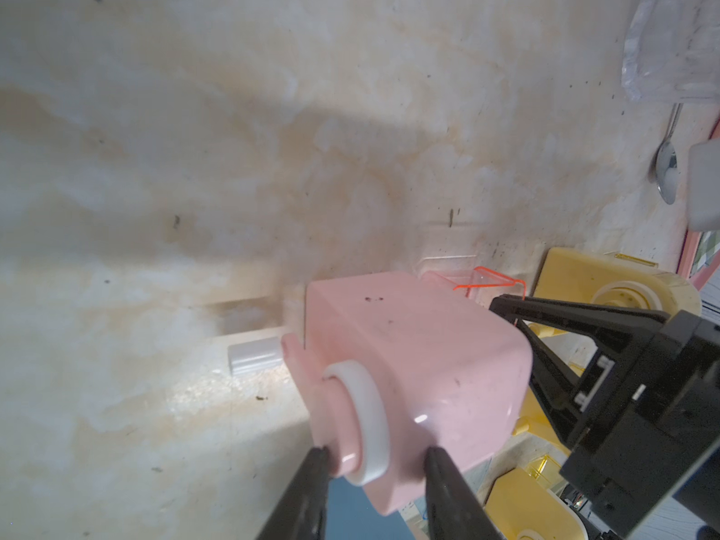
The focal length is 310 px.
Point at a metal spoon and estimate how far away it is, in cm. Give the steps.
Pixel: (665, 158)
Edges: (665, 202), (669, 122)
Size in pixels = √((669 − 665)² + (202 − 122)²) = 80 px
Real size ≈ 7.2 cm
Distance from the camera = focal length × real size ÷ size in pixels = 310 × 7.2 ÷ 80 = 27.9 cm
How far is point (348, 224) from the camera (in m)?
0.139
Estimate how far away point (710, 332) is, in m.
0.139
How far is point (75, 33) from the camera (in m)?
0.078
